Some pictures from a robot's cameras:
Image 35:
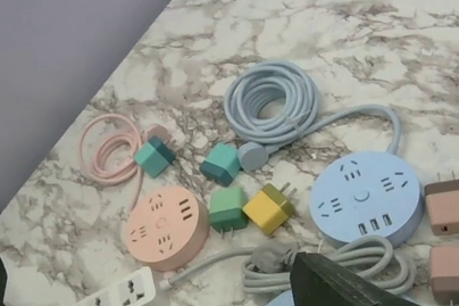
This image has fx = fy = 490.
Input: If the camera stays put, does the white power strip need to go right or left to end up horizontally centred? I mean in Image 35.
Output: right
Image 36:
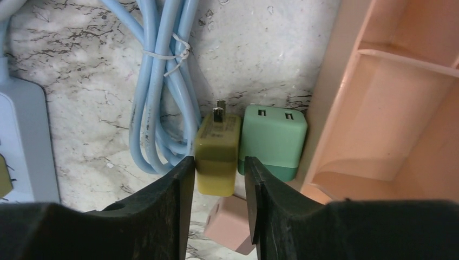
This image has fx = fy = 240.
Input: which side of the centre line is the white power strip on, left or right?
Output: left
